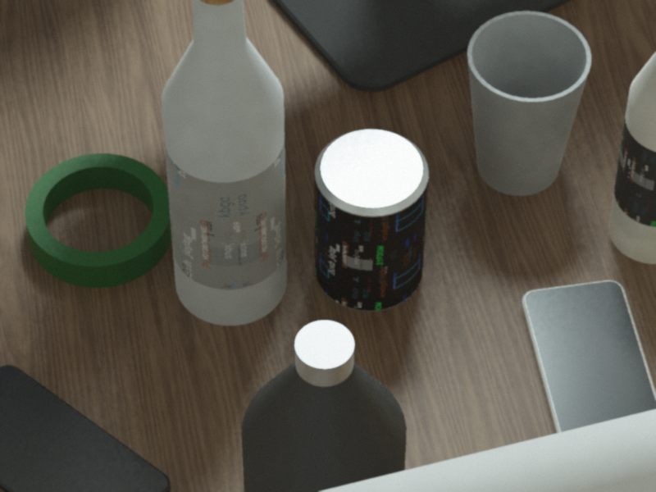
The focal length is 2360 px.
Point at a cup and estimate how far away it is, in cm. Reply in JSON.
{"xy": [527, 70], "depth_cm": 164.8}
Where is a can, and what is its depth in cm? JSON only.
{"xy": [370, 219], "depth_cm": 151.3}
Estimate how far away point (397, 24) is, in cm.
174.8
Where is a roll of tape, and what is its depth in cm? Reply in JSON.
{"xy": [106, 262], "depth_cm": 159.0}
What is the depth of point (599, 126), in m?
1.70
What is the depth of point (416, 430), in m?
1.54
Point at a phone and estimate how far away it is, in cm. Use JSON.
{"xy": [588, 353], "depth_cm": 156.4}
